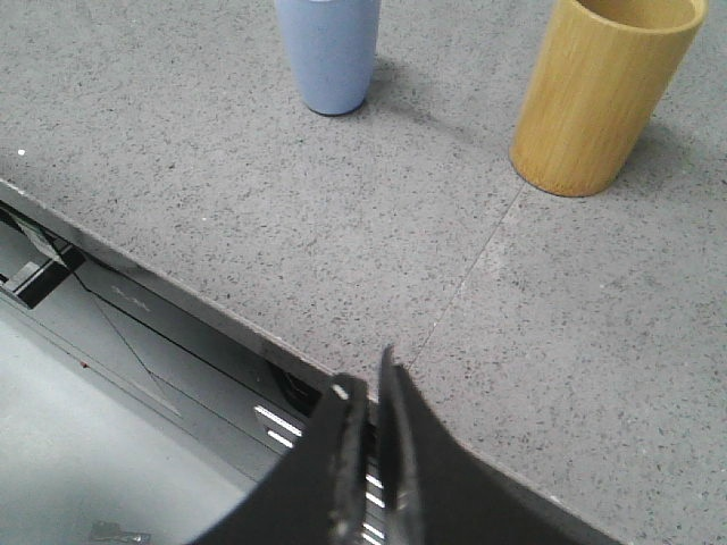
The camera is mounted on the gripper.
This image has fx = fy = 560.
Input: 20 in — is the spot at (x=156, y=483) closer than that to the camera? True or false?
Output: false
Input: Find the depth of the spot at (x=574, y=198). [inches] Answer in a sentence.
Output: The estimated depth of the spot at (x=574, y=198) from the camera is 15.8 in.
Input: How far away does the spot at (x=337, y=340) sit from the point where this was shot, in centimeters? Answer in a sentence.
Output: Seen from the camera, the spot at (x=337, y=340) lies at a depth of 33.6 cm.
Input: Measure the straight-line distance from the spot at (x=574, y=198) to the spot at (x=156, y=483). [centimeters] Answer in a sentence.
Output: The straight-line distance between the spot at (x=574, y=198) and the spot at (x=156, y=483) is 104.0 cm.
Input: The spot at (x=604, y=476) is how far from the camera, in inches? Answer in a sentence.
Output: The spot at (x=604, y=476) has a depth from the camera of 11.4 in.
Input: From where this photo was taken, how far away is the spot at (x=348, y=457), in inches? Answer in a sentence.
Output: Relative to the camera, the spot at (x=348, y=457) sits at a depth of 3.2 in.
